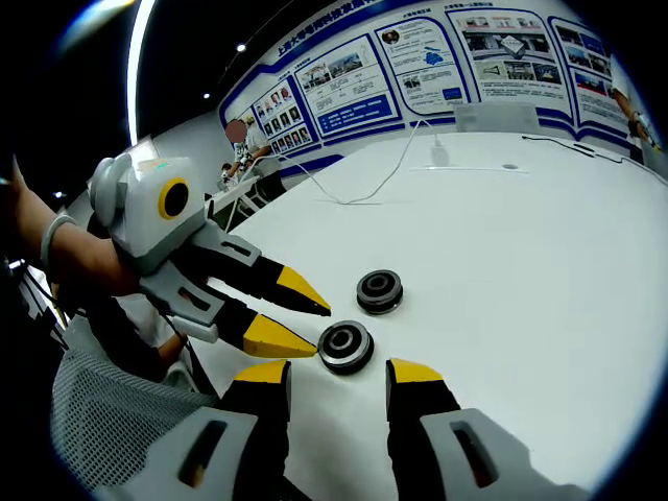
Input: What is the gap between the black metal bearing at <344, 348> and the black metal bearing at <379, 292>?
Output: around 23 mm
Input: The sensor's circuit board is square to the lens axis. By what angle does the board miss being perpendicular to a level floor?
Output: around 30 degrees
